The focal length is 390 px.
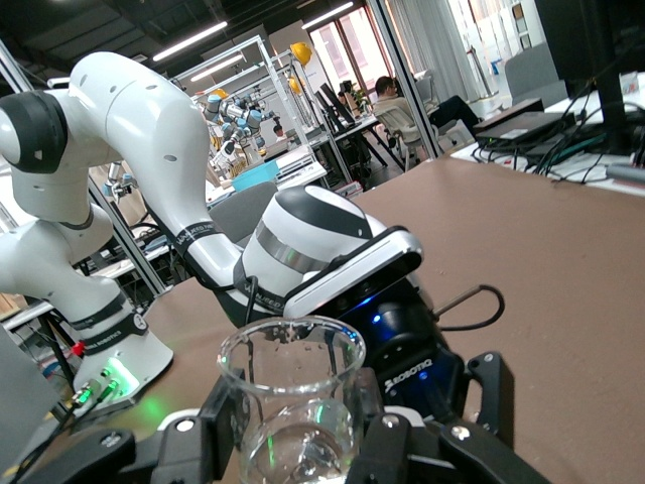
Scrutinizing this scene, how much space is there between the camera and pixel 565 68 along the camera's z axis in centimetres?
98.5

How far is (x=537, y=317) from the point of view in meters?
0.50

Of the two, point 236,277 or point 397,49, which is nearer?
point 236,277

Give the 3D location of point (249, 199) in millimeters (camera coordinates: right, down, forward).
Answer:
(-442, -261, 2290)

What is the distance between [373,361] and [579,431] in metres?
0.24

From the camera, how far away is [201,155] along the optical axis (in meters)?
0.51

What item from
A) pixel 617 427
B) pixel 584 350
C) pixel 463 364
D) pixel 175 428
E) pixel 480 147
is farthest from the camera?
pixel 480 147

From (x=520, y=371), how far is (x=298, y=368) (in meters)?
0.37

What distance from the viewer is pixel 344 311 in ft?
0.90

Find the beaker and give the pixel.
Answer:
(291, 388)

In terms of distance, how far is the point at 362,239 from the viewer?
1.075ft

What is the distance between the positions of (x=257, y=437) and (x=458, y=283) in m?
0.57

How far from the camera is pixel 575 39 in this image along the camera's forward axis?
0.90 m

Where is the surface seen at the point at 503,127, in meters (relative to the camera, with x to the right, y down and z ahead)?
(0.570, -0.371, 1.236)

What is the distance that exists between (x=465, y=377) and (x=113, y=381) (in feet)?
2.47

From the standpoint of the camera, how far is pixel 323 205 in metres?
0.33

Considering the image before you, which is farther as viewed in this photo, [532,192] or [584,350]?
[532,192]

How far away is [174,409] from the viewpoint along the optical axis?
692mm
